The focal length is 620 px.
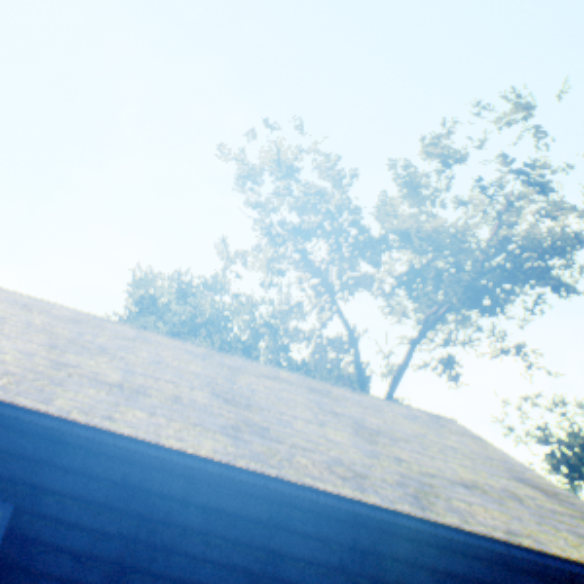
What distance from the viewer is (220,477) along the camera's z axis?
25.6ft

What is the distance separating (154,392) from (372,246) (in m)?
19.9

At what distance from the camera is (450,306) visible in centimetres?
3064

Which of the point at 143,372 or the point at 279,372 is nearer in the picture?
the point at 143,372

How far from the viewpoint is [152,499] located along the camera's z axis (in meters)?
7.55

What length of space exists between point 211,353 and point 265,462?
5.92 m

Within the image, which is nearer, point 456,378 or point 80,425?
point 80,425

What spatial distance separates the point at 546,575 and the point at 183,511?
4460 millimetres

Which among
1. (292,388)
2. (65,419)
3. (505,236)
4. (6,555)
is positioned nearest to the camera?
(65,419)

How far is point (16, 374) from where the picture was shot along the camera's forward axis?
6978 mm

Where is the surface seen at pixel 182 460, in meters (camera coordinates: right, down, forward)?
(-1.13, 1.61, 6.54)

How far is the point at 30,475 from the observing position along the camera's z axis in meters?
7.22

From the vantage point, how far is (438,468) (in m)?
9.39

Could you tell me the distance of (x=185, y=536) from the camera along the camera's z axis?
7568 mm

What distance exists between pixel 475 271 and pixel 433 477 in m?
22.6

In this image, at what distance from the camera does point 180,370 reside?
1008 centimetres

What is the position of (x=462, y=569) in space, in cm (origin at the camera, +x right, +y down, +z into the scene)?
(193, 314, 840)

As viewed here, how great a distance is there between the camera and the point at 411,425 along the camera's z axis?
1202 cm

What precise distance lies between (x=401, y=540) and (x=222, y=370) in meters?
4.18

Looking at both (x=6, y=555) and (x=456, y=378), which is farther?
(x=456, y=378)

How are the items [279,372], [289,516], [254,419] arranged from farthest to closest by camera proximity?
[279,372] → [254,419] → [289,516]

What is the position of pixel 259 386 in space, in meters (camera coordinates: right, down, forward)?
(-0.60, 1.49, 10.97)

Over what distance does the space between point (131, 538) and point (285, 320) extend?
2153cm
